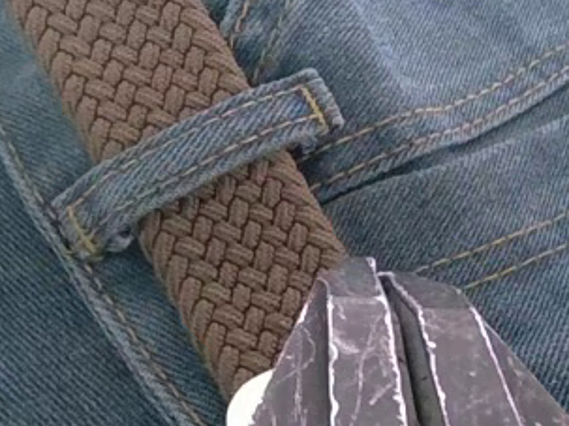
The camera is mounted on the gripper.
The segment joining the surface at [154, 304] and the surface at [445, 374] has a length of 6 cm.
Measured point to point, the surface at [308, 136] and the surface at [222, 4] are 3 cm apart.
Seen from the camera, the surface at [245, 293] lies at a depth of 11 cm.
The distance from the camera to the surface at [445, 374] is 7 cm.
